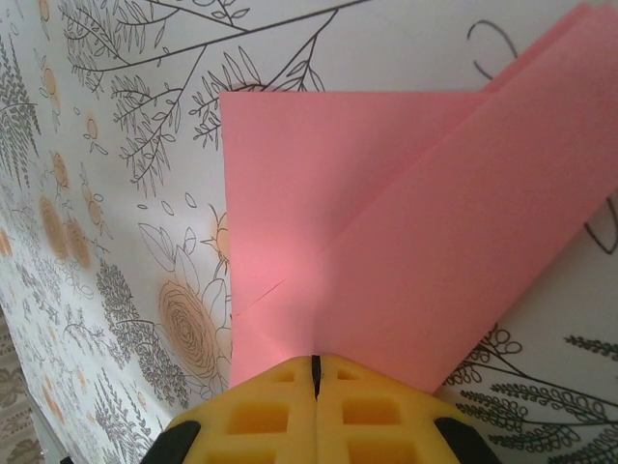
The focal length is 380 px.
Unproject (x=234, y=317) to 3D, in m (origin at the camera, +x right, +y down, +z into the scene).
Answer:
(-0.024, 0.026, 0.115)

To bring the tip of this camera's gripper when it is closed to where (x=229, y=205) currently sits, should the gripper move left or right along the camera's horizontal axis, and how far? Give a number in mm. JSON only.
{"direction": "left", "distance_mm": 23}

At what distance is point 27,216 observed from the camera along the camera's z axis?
0.869 ft

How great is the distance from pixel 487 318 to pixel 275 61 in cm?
6.4

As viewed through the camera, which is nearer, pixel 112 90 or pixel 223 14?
pixel 223 14

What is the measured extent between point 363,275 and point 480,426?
0.035 m

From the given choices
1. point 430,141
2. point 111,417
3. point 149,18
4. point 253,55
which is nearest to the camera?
point 430,141

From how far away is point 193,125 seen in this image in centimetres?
10.4

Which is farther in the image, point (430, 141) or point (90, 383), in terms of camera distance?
point (90, 383)

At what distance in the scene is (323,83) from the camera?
0.238ft

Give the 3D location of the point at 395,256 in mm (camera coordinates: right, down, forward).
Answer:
(16, 5, 72)

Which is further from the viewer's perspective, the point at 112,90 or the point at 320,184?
the point at 112,90

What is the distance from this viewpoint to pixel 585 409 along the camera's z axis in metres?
0.057

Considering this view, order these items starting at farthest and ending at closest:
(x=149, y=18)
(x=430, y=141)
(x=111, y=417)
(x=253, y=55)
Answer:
(x=111, y=417)
(x=149, y=18)
(x=253, y=55)
(x=430, y=141)

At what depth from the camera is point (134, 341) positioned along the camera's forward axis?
184 mm

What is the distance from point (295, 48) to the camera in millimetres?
75

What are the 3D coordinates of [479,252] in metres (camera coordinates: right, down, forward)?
(0.027, 0.003, 0.061)

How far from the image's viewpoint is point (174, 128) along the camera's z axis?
111 millimetres

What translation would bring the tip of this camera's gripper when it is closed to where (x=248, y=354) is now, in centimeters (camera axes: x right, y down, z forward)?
(-2.0, 0.2, 2.1)

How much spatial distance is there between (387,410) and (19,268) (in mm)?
388

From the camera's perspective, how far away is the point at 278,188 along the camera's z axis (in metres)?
0.088

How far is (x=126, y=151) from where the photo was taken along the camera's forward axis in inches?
5.33

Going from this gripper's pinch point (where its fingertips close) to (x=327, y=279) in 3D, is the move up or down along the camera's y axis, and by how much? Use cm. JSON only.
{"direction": "up", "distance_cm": 2.5}

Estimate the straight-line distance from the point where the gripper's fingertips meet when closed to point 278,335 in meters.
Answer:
0.015

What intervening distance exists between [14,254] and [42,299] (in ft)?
0.214

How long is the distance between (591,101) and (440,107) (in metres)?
0.019
